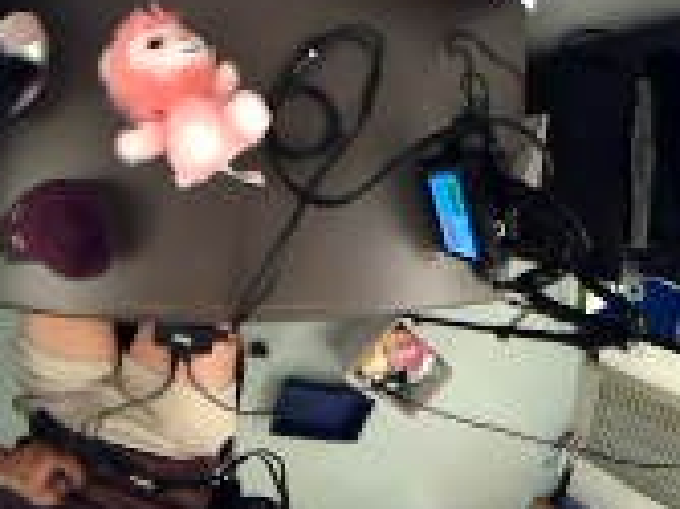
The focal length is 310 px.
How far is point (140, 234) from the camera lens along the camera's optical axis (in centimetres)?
30.3

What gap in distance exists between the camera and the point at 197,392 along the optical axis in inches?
17.58

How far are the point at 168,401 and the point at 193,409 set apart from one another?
0.04 m

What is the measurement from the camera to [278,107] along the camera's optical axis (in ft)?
1.02

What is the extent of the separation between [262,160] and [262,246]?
9.2cm

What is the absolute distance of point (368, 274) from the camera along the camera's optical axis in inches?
14.91

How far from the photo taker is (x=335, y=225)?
35.5cm

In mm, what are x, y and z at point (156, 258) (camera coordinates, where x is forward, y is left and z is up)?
(312, 197, -8)

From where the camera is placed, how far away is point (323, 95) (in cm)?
31.6

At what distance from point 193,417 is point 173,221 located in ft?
1.06

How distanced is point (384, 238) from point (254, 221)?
0.15 metres

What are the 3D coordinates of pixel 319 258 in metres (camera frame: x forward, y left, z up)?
(0.357, 0.024, -0.005)

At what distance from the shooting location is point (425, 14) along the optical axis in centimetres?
32.9

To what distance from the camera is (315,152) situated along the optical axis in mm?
323

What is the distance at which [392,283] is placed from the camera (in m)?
0.39

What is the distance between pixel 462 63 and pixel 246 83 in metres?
0.29

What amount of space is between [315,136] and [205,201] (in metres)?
0.14

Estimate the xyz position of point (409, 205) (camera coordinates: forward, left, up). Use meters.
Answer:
(0.374, -0.085, 0.061)
